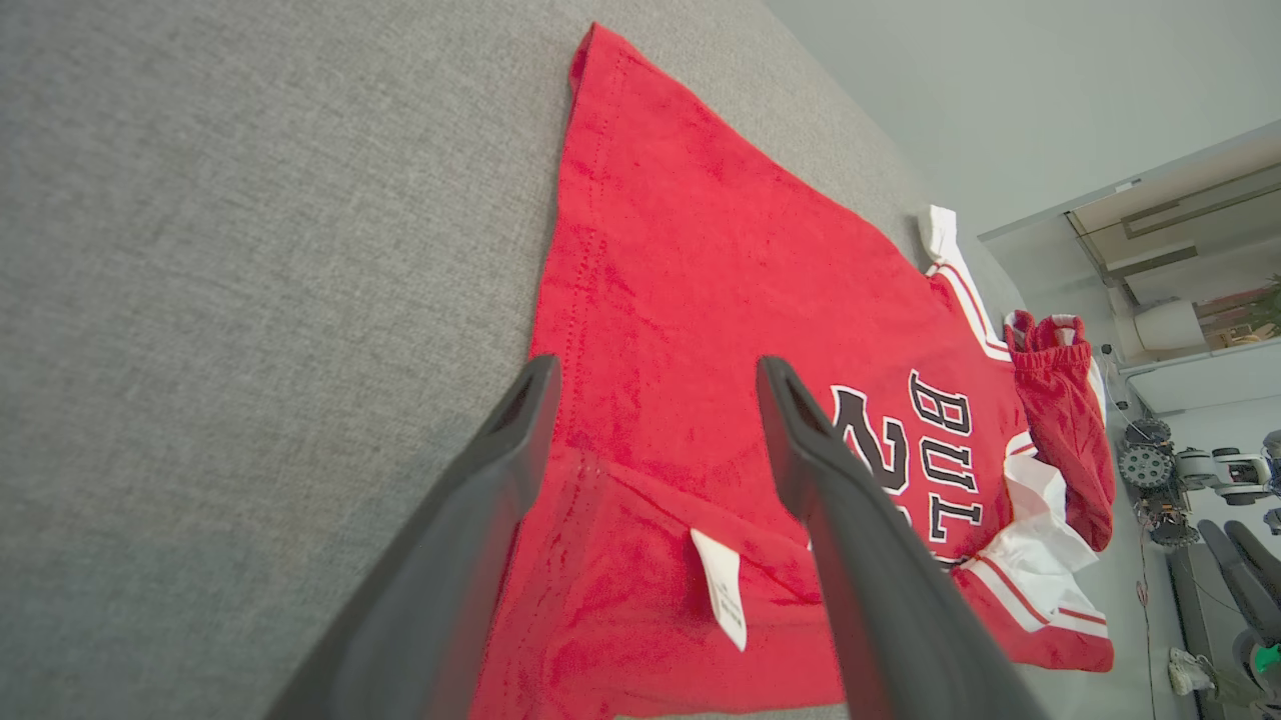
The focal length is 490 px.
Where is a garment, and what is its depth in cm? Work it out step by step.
Location: (1056, 368)
Edge pixels: (1040, 321), (1107, 544)
Size in the image = sqrt((1107 - 1040)^2 + (544 - 321)^2) = 233 px
True size: about 18.9 cm
Depth = focal length * true size / size in the image = 490 * 18.9 / 233 = 39.7 cm
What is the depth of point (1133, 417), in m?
2.121
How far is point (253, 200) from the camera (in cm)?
11.4
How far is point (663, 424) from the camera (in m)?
0.165
